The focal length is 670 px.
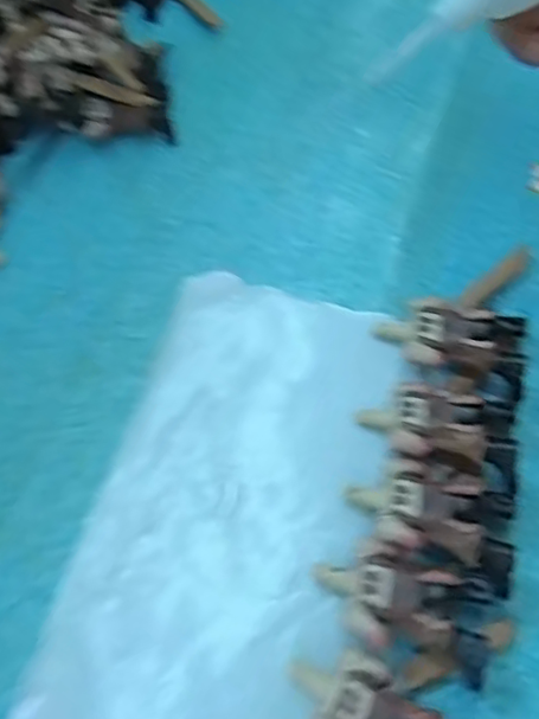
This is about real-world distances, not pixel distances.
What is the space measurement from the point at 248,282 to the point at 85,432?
0.332ft

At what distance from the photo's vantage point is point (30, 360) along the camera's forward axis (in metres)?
0.300

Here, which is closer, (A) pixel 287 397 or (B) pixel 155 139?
(A) pixel 287 397

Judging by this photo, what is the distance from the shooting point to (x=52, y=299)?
311 mm

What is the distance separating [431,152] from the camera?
0.353 meters

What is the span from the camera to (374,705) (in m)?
0.246

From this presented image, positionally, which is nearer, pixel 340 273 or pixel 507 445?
pixel 507 445

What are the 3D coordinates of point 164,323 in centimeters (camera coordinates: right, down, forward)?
(-4.9, -1.7, 30.8)

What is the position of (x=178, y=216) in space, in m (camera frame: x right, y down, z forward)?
(-0.046, -0.073, 0.333)

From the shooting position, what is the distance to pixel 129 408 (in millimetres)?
293

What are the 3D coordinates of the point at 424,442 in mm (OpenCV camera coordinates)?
(58, 30, 276)

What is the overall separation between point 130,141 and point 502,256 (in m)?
0.195

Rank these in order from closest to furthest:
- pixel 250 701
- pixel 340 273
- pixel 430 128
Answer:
1. pixel 250 701
2. pixel 340 273
3. pixel 430 128

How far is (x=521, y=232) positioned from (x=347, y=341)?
0.342ft

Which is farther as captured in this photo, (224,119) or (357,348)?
(224,119)

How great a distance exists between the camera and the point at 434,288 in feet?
1.063

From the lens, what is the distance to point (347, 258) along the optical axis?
329 millimetres

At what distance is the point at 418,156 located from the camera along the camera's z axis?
351 millimetres

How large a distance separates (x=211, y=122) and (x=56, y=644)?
0.837ft

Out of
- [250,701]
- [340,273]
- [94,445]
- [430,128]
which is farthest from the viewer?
[430,128]

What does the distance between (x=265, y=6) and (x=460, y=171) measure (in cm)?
15.8

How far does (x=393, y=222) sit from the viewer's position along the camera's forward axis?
337mm

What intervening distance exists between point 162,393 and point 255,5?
252mm
